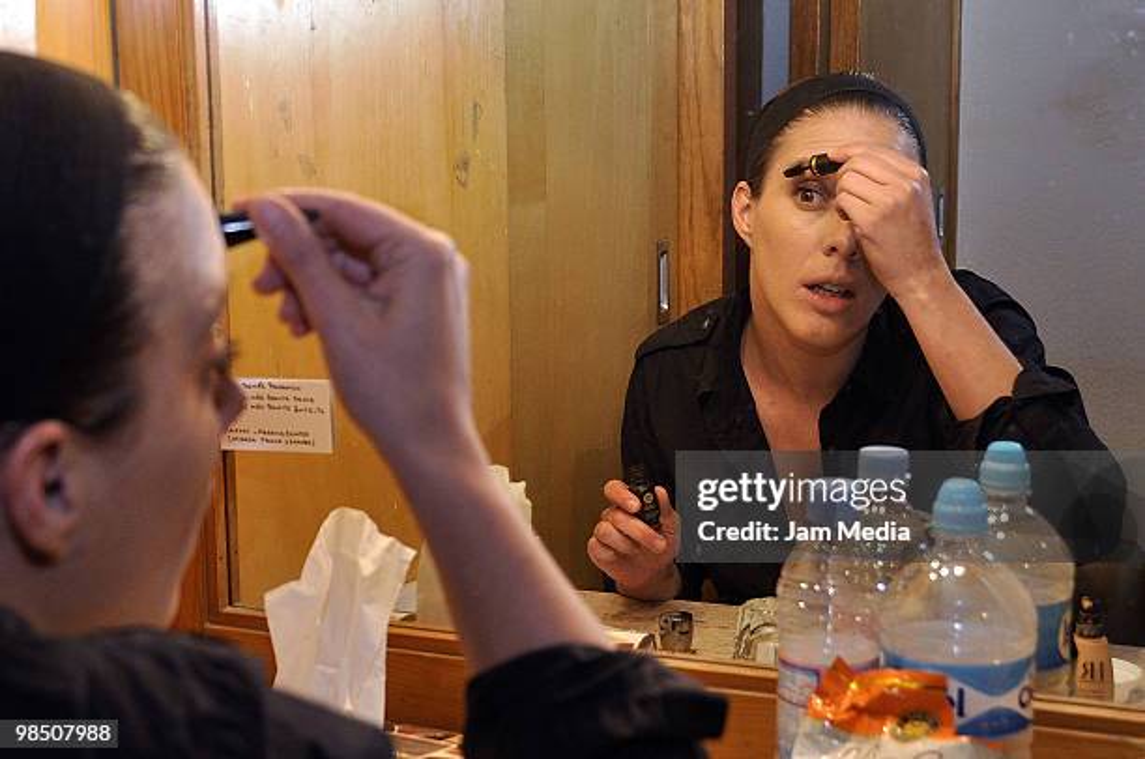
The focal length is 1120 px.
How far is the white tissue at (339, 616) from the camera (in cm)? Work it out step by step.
Edge pixels: (353, 508), (315, 701)
Actual size ≈ 16.1 cm
Size in the image = √((353 − 315)² + (701 − 508)²) = 197 px
Depth = focal length × actual size ÷ size in the image = 1120 × 16.1 ÷ 197 = 91.5 cm
